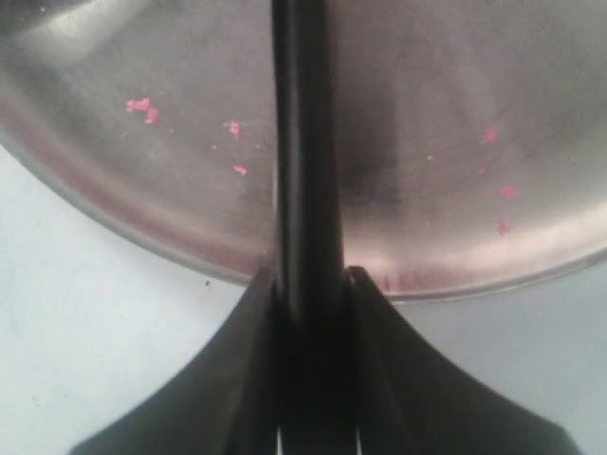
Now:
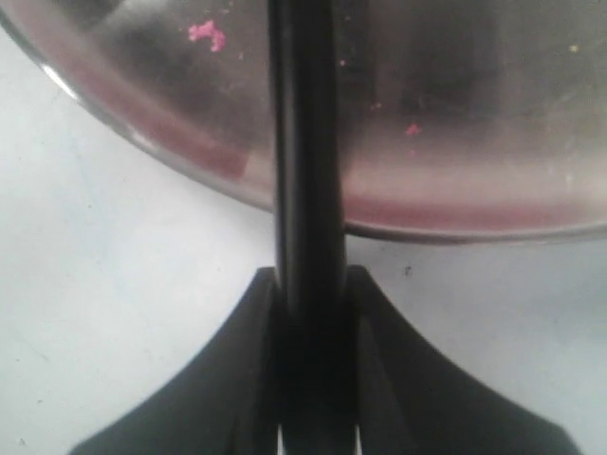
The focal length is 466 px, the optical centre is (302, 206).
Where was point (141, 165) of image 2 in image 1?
[57, 217]
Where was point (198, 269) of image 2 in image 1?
[99, 322]
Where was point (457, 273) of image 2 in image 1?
hidden
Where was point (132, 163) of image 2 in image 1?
[47, 214]
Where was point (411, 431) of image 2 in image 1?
on the gripper
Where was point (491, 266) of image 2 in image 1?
hidden
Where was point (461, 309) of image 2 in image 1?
hidden
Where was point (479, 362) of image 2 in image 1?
hidden
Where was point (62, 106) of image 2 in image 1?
out of view
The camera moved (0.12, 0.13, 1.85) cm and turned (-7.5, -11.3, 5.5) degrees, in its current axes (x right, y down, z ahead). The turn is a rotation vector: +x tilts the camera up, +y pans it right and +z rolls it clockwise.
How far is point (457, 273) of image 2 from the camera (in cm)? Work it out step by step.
In image 1: hidden, so can't triangulate
Estimated depth ≈ 11.5 cm
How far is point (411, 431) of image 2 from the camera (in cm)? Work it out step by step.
In image 1: it moves with the camera, so can't triangulate
Estimated depth ≈ 5.9 cm
